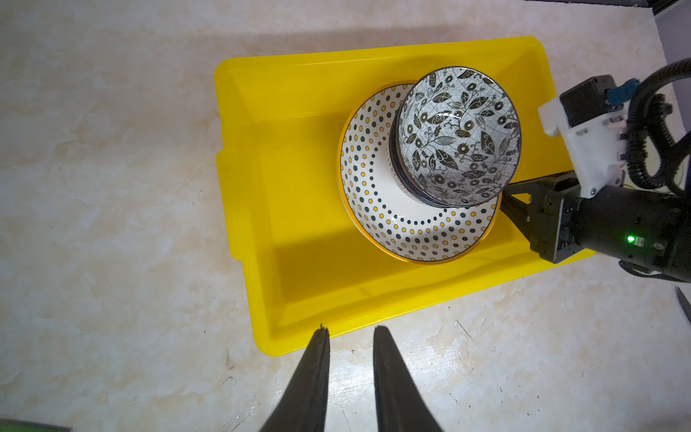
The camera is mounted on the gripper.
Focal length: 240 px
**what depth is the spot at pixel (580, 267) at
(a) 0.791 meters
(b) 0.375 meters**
b

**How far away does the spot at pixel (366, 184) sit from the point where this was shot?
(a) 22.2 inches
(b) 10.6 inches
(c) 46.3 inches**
b

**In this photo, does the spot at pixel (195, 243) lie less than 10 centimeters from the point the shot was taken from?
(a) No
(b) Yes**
a

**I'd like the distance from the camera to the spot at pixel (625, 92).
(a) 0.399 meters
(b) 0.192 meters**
b

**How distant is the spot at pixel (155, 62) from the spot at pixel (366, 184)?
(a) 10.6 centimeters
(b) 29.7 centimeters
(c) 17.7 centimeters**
b

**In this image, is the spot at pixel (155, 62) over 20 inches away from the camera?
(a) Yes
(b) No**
b

